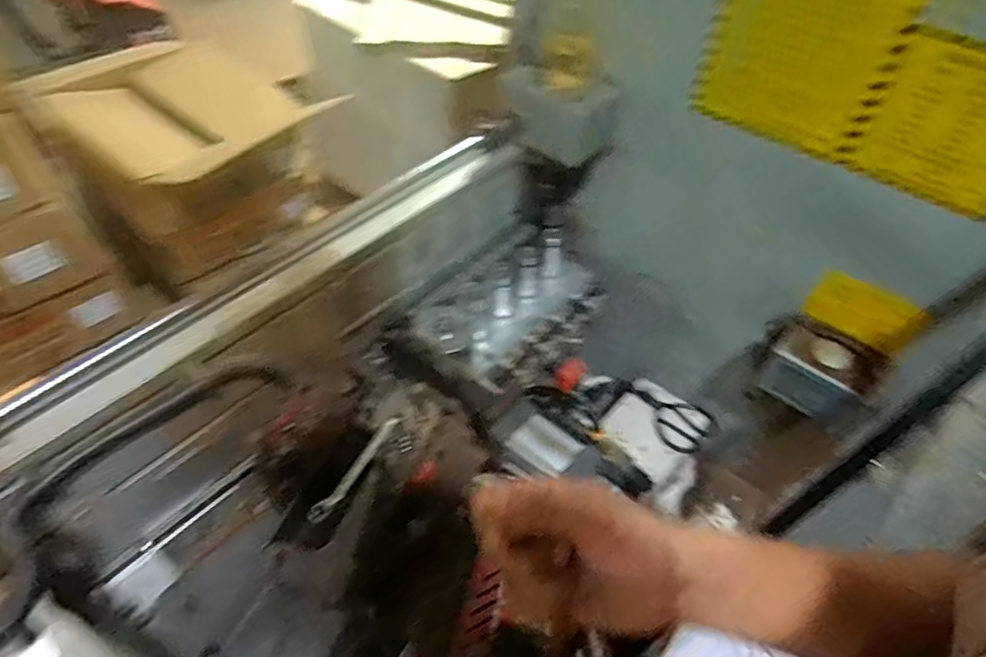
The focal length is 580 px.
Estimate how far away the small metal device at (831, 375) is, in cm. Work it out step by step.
Edges: (766, 329), (877, 385)
True span ≈ 18.2 cm
Span in the image = √((877 - 766)² + (385 - 329)²) = 124 px
Depth = focal length × true span / span in the image = 580 × 18.2 / 124 = 85.1 cm
